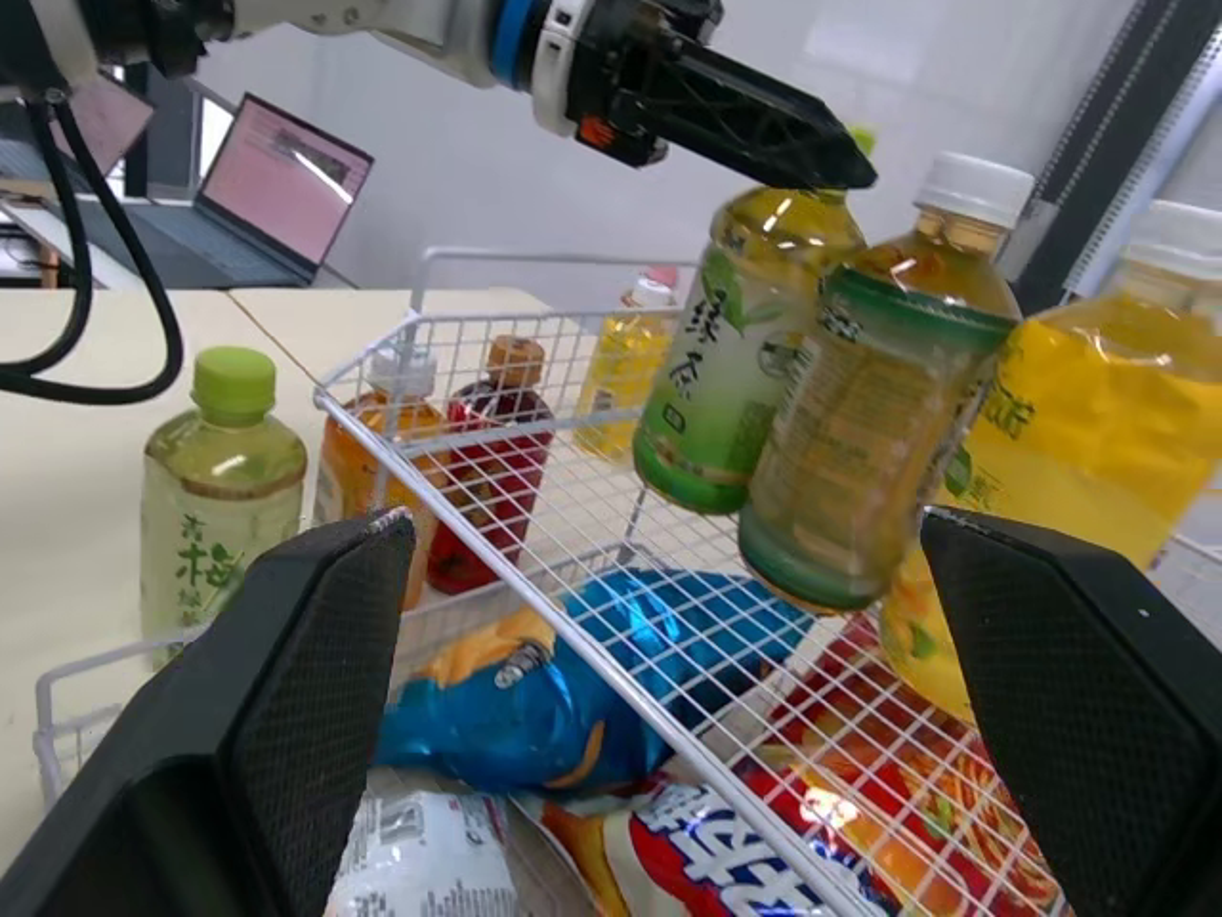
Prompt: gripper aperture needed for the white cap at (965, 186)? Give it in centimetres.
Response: 1.6 cm

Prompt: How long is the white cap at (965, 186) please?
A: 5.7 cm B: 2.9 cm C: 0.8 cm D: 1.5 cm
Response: B: 2.9 cm

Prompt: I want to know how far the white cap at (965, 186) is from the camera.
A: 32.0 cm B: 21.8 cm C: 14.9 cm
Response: B: 21.8 cm

